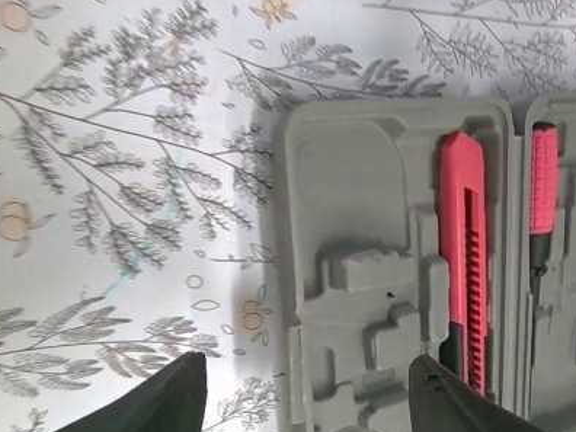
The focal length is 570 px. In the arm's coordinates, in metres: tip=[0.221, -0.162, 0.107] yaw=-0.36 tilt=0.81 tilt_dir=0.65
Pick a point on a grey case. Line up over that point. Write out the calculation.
Grey case: pixel (355, 165)
Going straight down, the gripper lands at: (191, 295)
Offset right in the picture ≈ 0.075 m
Offset up in the picture ≈ 0.053 m
Picture right, in the arm's axes = (cos(yaw), sin(yaw)) = (cos(-0.36), sin(-0.36)) = (0.936, -0.352)
Picture up, in the arm's axes = (-sin(yaw), cos(yaw)) = (0.352, 0.936)
Move = offset right × picture right + offset up × picture up = 0.075 × (0.936, -0.352) + 0.053 × (0.352, 0.936) = (0.089, 0.023) m
Goal = tip + move = (0.221, -0.162) + (0.089, 0.023) = (0.310, -0.139) m
Distance to move = √(0.089² + 0.023²) = 0.092 m
Already lined up (within 0.02 m)? 0.092 ≥ 0.02, so no
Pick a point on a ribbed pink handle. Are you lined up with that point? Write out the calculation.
Ribbed pink handle: pixel (543, 200)
Going straight down, the gripper lands at: (191, 295)
Offset right in the picture ≈ 0.176 m
Offset up in the picture ≈ 0.036 m
Picture right, in the arm's axes = (cos(yaw), sin(yaw)) = (cos(-0.36), sin(-0.36)) = (0.936, -0.352)
Picture up, in the arm's axes = (-sin(yaw), cos(yaw)) = (0.352, 0.936)
Move = offset right × picture right + offset up × picture up = 0.176 × (0.936, -0.352) + 0.036 × (0.352, 0.936) = (0.177, -0.028) m
Goal = tip + move = (0.221, -0.162) + (0.177, -0.028) = (0.398, -0.190) m
Distance to move = √(0.177² + (-0.028)²) = 0.179 m
Lined up (within 0.02 m)? 0.179 ≥ 0.02, so no
